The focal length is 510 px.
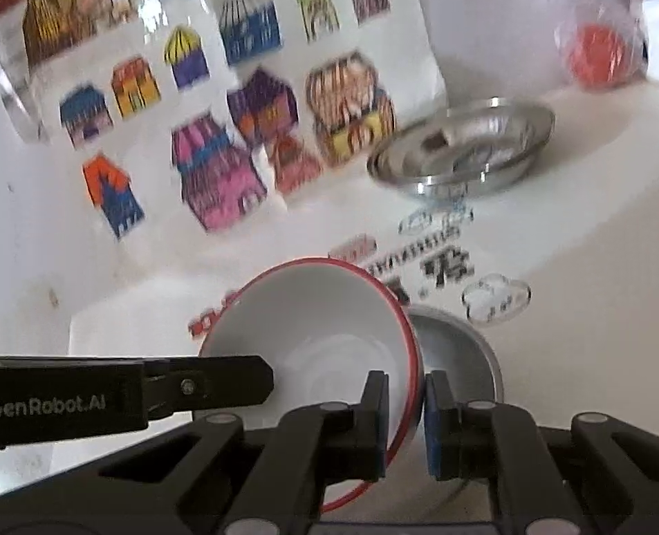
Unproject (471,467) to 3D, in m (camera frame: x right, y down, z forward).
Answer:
(0.027, 0.040, 0.094)

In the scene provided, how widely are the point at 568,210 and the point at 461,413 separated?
0.28 metres

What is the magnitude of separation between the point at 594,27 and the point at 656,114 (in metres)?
0.12

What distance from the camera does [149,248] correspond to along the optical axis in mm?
498

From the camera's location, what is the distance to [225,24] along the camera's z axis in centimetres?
41.9

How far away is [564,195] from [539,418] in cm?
20.0

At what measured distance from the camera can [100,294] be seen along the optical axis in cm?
50.4

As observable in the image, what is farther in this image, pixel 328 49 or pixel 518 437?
pixel 328 49

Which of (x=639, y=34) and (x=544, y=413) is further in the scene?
(x=639, y=34)

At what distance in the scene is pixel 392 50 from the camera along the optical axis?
0.47 m

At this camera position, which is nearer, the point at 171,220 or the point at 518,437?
the point at 518,437

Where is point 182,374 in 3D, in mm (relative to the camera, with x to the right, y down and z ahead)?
(-49, 35, 162)

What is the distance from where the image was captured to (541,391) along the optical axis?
231 millimetres

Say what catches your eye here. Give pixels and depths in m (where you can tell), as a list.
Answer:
- steel plate [467,146]: 0.454 m
- grey metal dish [460,354]

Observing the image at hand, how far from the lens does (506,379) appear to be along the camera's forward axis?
24.7 centimetres

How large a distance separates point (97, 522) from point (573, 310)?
266 mm

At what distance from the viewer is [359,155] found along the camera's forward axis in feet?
1.66

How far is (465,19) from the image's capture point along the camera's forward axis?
18.60 inches
